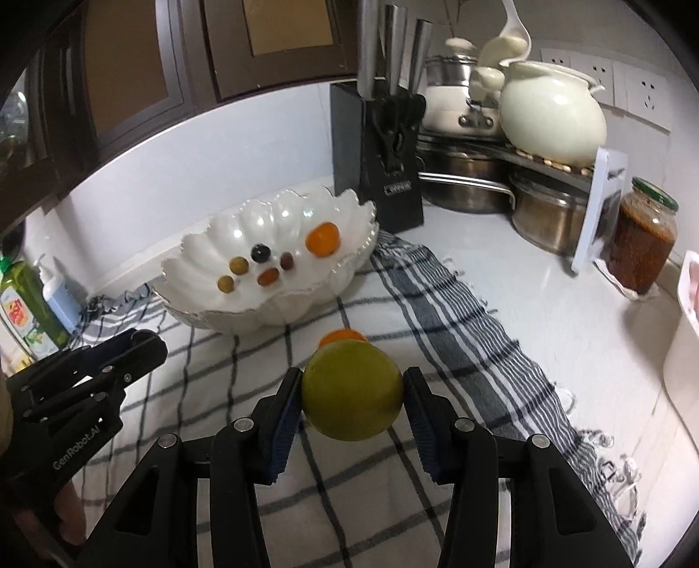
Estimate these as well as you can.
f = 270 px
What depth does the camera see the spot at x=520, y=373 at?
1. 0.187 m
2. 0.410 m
1
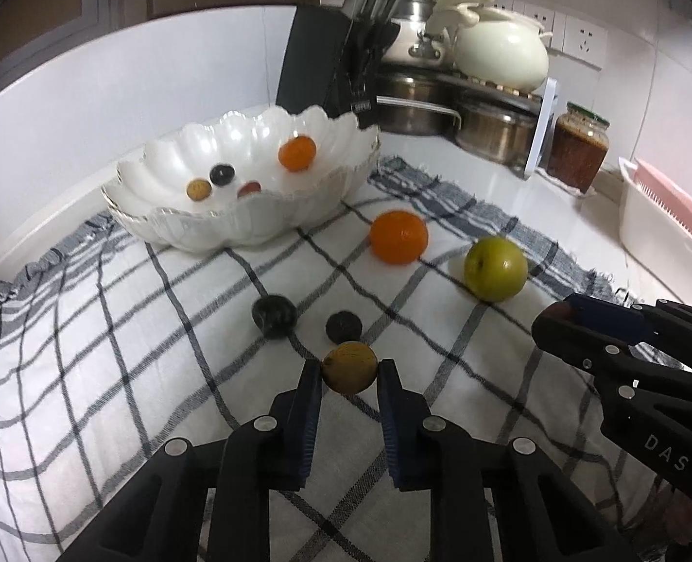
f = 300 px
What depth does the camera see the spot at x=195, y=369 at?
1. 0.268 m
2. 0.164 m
2
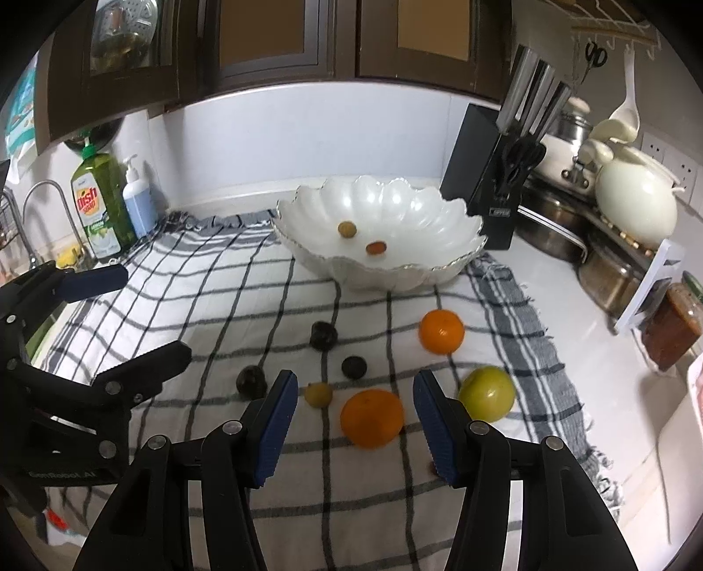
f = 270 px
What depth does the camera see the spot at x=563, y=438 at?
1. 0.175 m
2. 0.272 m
1
